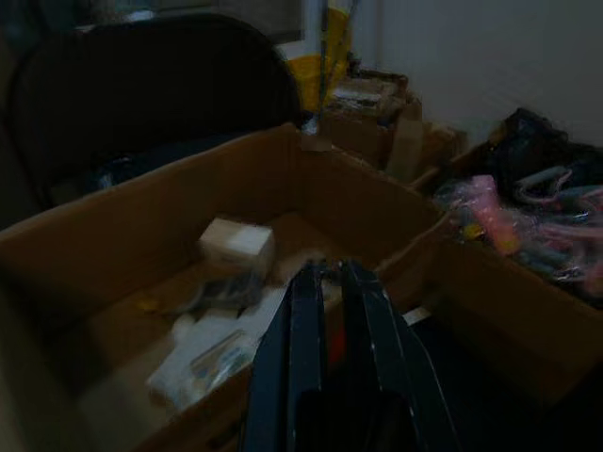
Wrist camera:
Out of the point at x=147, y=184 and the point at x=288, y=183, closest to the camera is the point at x=147, y=184.
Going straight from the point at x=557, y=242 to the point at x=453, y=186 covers 0.214 m.
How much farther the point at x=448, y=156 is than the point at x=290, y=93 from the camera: 0.507 m.
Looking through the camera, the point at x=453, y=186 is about 0.802 m away.
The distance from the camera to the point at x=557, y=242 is 0.718 m.
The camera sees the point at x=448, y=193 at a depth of 0.789 m.
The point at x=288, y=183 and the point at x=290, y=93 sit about 0.145 m from each other.
